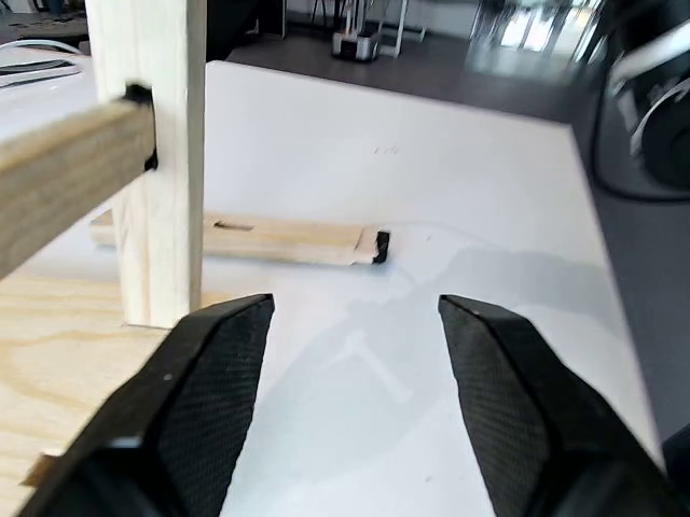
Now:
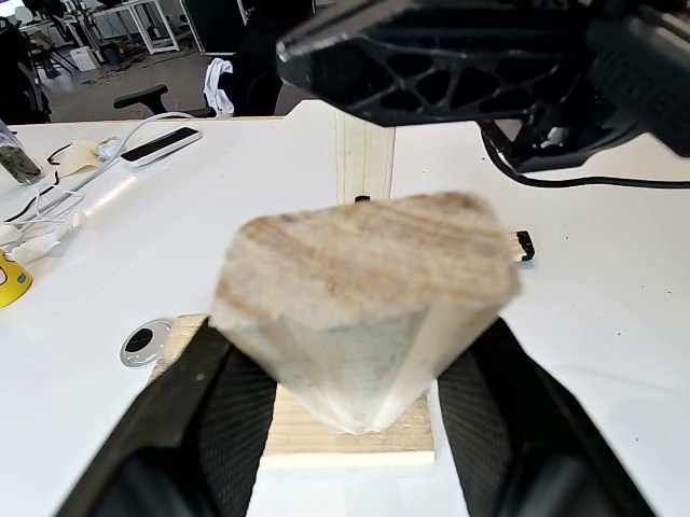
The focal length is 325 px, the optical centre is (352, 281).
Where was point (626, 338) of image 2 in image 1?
hidden
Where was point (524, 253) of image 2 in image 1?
[376, 254]
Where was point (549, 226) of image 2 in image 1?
[413, 237]
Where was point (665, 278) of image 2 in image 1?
[513, 298]
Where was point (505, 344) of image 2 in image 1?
on the gripper
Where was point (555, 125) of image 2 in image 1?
moved
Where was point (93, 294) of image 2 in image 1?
out of view
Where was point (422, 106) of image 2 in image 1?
moved
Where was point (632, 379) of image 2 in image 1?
[446, 400]
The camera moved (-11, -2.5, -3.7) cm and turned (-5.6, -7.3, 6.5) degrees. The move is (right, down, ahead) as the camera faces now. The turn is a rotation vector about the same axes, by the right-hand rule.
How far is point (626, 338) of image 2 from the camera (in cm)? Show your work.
Match in image 1: hidden, so can't triangulate
Depth ≈ 25.1 cm
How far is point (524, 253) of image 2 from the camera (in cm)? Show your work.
Match in image 1: (376, 254)
Lens distortion: small
Corrected for the turn = (376, 254) rotated by (5.6, 7.3, -6.5) degrees = (414, 216)
Parallax in x = 414 - 524 = -110 px
Pixels from centre = 414 - 352 = 62 px
Depth = (focal length · move right - pixels from centre · move ahead) / parallax = (325 · (-11) - 62 · (-3.7)) / (-110) = (-3575 - (-229.4)) / (-110) = -3345.6 / (-110) = 30.4 cm
